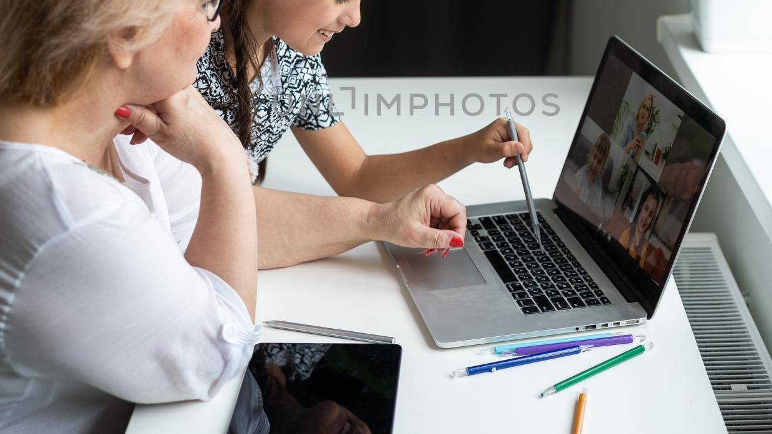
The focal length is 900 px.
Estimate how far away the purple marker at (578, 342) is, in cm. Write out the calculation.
Opposite edges: (494, 352), (644, 336)
True size across the view ≈ 15.3 cm
Apparent size = √((644 - 494)² + (352 - 336)²) = 151 px
Depth = focal length · true size / apparent size = 900 · 15.3 / 151 = 91.2 cm
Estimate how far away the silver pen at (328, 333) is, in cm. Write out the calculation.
Opposite edges: (263, 323), (394, 342)
True size across the view ≈ 13.8 cm
Apparent size = √((394 - 263)² + (342 - 323)²) = 132 px
Depth = focal length · true size / apparent size = 900 · 13.8 / 132 = 94.1 cm
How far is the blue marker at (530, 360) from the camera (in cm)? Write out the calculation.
Opposite edges: (451, 375), (590, 346)
True size across the view ≈ 14.0 cm
Apparent size = √((590 - 451)² + (375 - 346)²) = 142 px
Depth = focal length · true size / apparent size = 900 · 14.0 / 142 = 88.7 cm
